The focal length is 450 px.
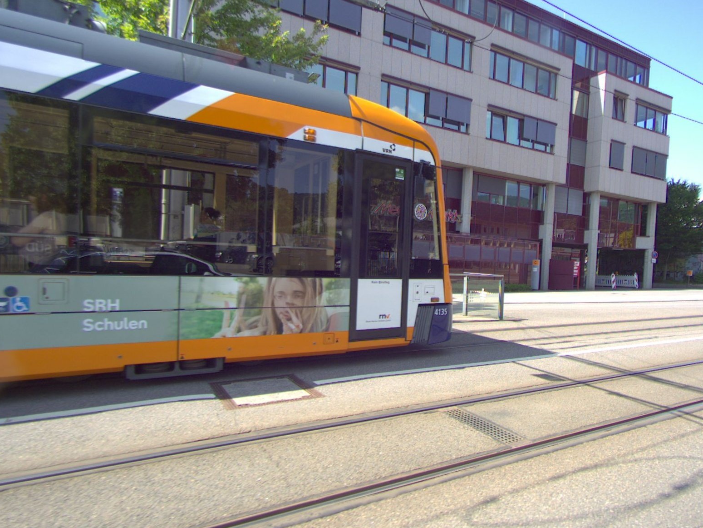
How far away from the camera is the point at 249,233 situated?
20.5 ft

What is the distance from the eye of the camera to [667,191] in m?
39.0

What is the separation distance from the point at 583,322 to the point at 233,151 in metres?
8.30

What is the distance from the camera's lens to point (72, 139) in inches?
229

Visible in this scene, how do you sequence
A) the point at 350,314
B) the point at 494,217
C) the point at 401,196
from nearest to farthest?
the point at 350,314, the point at 401,196, the point at 494,217

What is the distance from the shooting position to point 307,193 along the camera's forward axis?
741 centimetres

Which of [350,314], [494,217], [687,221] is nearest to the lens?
[350,314]

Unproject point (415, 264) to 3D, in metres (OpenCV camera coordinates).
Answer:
(0.86, 0.01, 5.94)

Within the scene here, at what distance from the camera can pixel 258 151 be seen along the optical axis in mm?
6357

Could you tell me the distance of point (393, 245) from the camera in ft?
22.8

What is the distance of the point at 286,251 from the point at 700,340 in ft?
26.5

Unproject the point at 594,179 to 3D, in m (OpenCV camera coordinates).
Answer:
(17.88, -5.98, 32.22)

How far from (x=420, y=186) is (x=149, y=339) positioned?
3631mm

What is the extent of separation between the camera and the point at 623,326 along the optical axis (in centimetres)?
945

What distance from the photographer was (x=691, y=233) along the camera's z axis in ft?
124

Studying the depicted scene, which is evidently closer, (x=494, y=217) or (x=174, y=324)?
(x=174, y=324)

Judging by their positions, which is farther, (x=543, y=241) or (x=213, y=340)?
(x=543, y=241)

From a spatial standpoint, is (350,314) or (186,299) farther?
(350,314)

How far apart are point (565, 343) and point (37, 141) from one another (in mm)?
8020

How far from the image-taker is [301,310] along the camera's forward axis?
506cm

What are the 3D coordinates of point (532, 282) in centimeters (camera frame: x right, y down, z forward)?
(1138, 115, 2762)

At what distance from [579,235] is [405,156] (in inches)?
1270

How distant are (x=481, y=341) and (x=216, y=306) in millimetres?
4519
